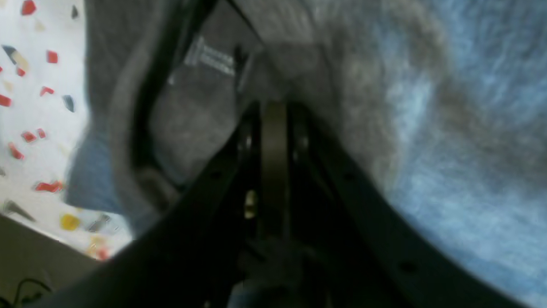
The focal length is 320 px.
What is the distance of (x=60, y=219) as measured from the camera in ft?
0.700

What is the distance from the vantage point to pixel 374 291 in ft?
0.200

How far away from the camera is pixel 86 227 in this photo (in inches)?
8.23

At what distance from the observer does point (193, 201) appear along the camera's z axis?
0.075 m

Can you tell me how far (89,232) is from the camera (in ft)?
0.685

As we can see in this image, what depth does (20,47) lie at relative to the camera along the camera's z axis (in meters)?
0.182

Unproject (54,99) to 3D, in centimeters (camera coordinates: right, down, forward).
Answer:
(-12.9, -3.2, 18.8)

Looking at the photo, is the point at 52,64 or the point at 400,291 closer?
the point at 400,291

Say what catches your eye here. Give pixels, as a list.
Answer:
- t-shirt (487,89)
- small white label (212,57)

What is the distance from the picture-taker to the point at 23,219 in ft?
0.719

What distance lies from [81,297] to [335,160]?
0.064 m

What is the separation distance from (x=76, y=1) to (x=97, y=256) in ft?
0.509

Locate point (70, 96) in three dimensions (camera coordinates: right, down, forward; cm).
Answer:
(-11.8, -3.3, 18.4)

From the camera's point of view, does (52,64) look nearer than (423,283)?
No

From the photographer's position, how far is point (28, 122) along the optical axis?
0.200 m
